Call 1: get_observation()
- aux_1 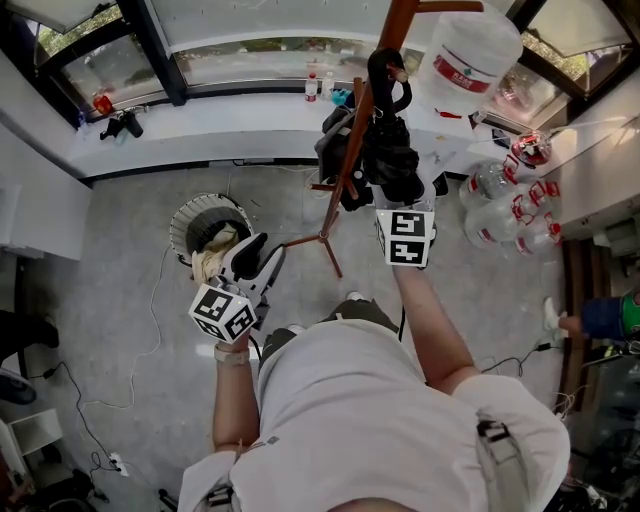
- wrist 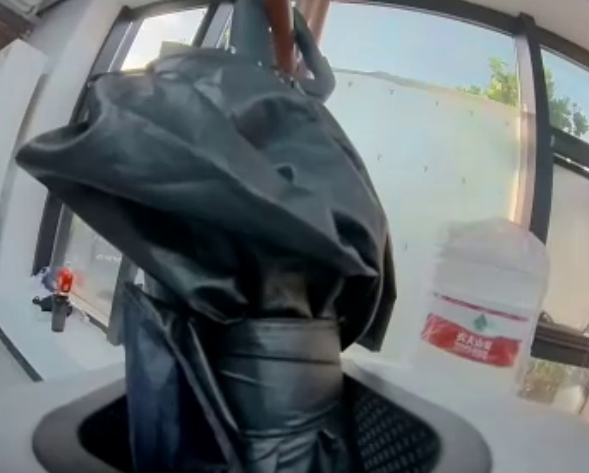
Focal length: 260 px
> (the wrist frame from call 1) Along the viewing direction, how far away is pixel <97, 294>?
~55 inches.
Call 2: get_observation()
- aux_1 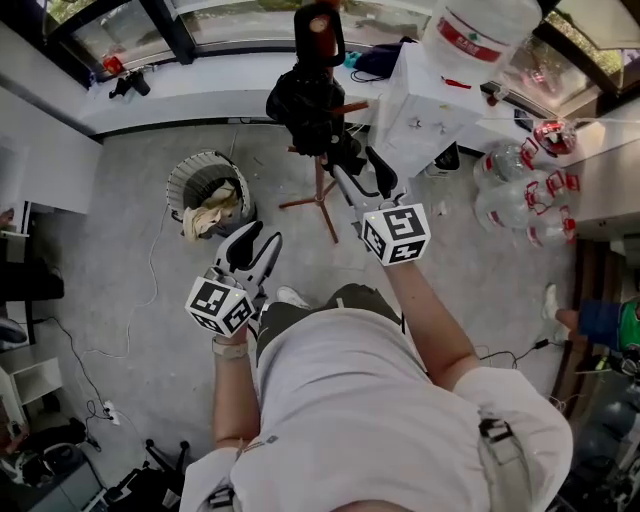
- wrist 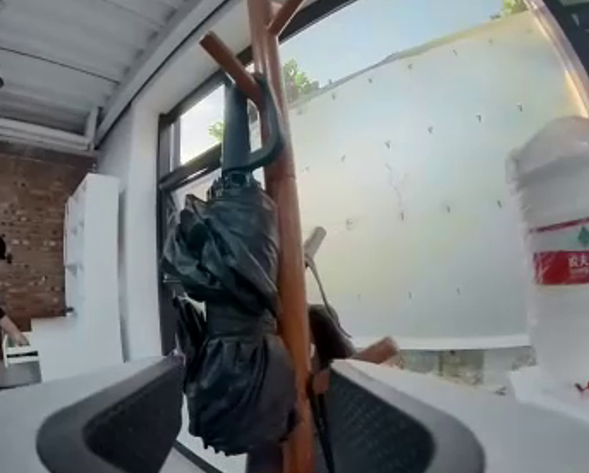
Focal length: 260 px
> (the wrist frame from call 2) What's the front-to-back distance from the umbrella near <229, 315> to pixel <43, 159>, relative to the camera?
~71 inches.
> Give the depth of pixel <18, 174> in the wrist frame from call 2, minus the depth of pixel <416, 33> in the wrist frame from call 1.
26 inches.
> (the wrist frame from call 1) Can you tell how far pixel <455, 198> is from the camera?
~39 inches.
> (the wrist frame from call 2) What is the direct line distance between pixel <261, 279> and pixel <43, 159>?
~131 inches.
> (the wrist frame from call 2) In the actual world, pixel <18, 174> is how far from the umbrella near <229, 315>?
~127 inches.
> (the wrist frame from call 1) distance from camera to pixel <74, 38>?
~44 inches.
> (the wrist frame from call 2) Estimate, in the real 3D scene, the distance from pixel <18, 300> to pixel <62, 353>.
~50 inches.
